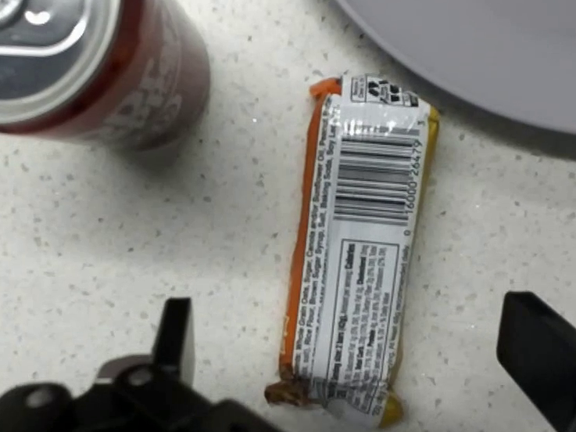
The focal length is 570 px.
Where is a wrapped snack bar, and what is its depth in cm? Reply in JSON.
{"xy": [359, 251], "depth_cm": 19.1}
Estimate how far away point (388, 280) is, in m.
0.19
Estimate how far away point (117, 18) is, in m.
0.11
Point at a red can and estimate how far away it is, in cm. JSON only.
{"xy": [39, 61], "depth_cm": 11.6}
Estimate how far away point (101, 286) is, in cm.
22.9
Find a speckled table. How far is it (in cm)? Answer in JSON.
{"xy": [85, 251], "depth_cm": 22.8}
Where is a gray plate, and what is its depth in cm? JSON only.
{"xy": [555, 48], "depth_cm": 19.6}
